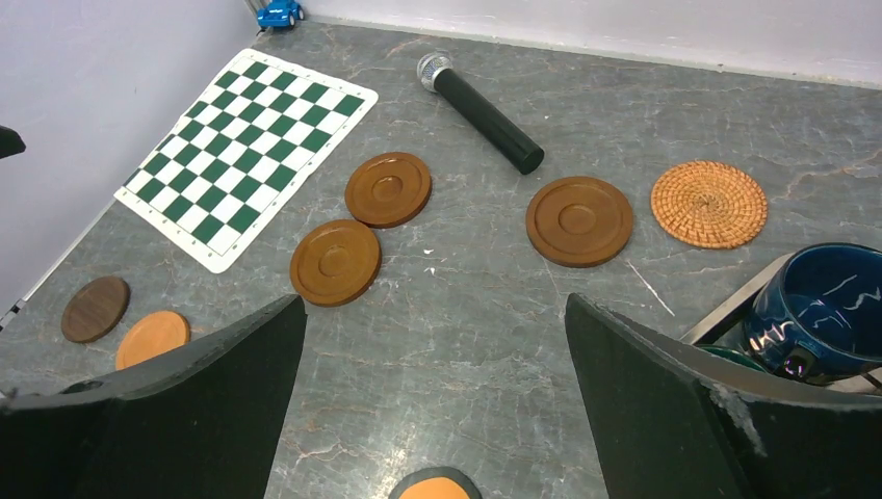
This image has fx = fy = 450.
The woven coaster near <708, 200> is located 422 mm from the end effector's fingertips.
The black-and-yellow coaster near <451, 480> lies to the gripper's right.
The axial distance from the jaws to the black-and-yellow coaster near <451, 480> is 10 mm.
